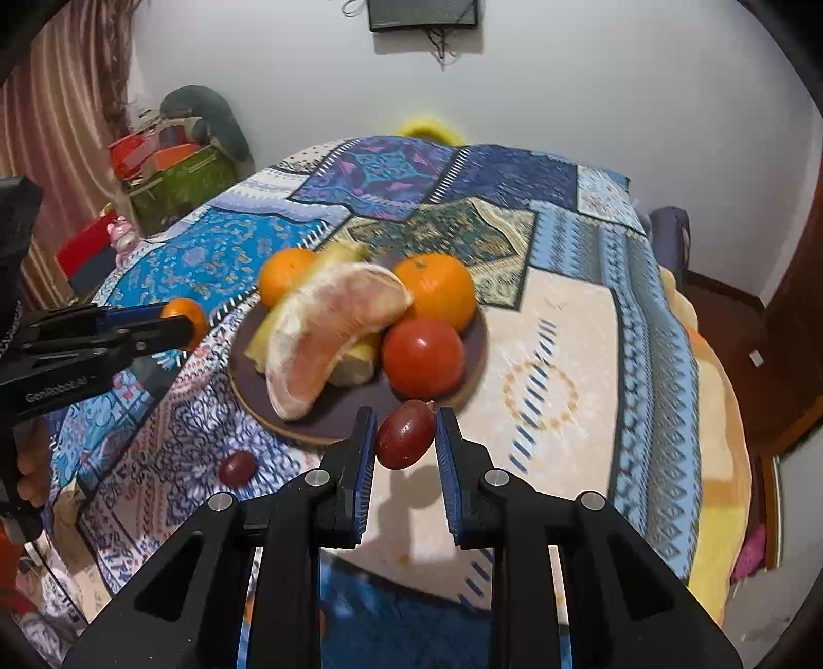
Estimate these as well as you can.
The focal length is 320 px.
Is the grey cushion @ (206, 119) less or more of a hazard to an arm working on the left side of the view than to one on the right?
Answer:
more
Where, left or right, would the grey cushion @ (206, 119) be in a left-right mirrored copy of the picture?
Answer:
right
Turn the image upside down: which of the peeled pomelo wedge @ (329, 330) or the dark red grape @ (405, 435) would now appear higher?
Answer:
the dark red grape
